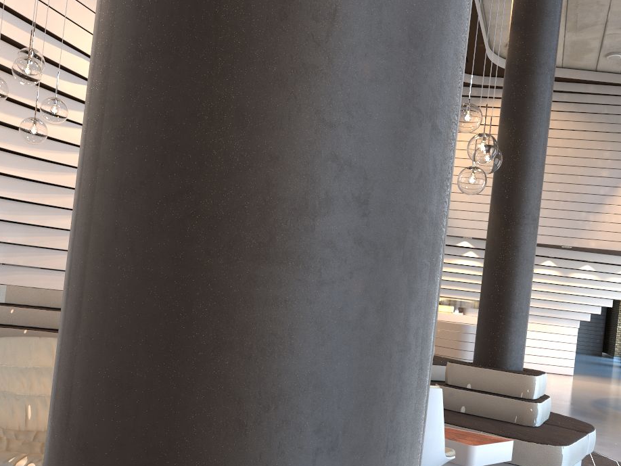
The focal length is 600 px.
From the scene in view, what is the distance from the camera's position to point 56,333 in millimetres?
5000

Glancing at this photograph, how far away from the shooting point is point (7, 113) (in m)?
4.64

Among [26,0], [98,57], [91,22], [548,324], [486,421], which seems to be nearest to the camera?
[98,57]

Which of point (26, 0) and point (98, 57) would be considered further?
point (26, 0)

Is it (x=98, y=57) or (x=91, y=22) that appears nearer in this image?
(x=98, y=57)

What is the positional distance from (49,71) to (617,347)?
25.3 metres

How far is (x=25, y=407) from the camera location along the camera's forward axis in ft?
8.32

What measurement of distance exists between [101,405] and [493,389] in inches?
169

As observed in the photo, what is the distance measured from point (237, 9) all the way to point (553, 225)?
42.0 ft

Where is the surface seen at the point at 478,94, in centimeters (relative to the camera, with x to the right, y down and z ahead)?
(343, -281, 1264)

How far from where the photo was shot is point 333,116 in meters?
0.46

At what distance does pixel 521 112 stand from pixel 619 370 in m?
15.2

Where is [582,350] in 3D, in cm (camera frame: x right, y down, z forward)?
(1232, 532, 2707)

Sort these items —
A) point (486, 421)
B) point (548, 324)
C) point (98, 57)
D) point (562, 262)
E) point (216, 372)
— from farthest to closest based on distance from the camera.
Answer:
point (548, 324) > point (562, 262) > point (486, 421) > point (98, 57) > point (216, 372)

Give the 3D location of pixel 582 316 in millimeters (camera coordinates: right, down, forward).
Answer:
(6113, 1878, 13474)

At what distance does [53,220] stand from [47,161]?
50 cm

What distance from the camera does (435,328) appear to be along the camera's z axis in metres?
0.57

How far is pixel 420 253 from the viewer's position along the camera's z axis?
0.51 m

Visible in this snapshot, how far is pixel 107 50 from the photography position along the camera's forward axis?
0.52 m

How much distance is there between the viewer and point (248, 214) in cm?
44

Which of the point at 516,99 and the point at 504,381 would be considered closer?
the point at 504,381

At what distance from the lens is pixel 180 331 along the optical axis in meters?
0.44

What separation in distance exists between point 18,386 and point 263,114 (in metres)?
2.56
